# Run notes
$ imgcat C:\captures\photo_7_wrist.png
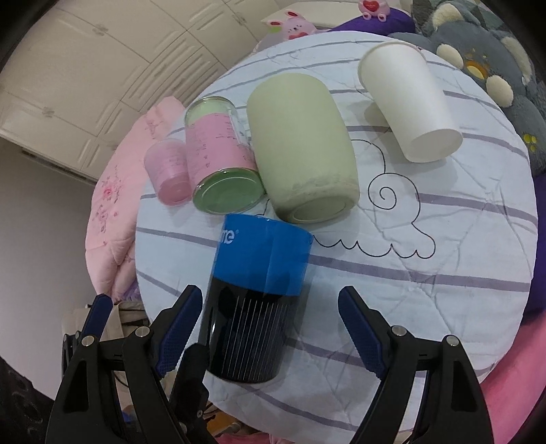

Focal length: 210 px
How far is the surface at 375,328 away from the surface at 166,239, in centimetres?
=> 26 centimeters.
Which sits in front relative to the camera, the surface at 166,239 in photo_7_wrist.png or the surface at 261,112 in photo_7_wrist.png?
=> The surface at 261,112 in photo_7_wrist.png.
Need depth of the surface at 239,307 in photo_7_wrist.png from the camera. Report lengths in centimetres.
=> 12 centimeters.
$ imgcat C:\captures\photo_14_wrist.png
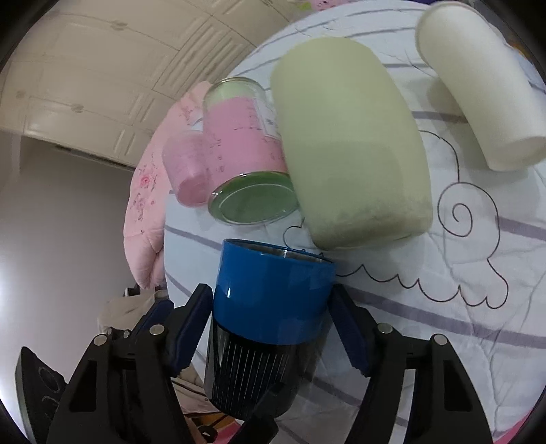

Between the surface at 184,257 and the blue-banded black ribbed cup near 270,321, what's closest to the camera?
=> The blue-banded black ribbed cup near 270,321.
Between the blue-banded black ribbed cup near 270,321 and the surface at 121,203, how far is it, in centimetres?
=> 339 centimeters.
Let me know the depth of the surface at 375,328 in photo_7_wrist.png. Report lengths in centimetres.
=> 7 centimeters.
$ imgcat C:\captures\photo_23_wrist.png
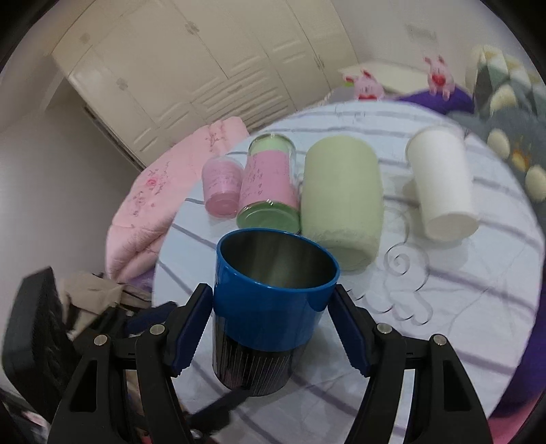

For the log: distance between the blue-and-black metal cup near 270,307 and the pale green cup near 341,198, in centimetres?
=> 10 centimeters.
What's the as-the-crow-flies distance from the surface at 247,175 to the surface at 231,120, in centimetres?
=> 135 centimeters.
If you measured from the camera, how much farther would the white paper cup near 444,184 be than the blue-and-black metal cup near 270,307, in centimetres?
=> 3 centimeters.
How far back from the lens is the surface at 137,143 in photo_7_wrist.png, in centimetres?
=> 91 centimeters.
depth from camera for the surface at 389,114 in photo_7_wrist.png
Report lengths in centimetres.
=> 12 centimeters.
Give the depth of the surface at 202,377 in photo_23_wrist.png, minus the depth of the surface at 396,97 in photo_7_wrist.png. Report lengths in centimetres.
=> 7 centimeters.
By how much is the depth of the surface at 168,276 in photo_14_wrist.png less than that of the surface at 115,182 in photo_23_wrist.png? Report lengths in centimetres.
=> 226 centimeters.
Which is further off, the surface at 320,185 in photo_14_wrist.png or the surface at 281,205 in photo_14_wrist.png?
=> The surface at 281,205 in photo_14_wrist.png.
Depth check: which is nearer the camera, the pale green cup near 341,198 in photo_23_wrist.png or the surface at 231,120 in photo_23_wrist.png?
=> The pale green cup near 341,198 in photo_23_wrist.png.
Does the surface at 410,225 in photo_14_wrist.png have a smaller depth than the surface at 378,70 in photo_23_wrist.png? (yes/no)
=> Yes.
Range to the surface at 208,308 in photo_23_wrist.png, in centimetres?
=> 11 centimeters.
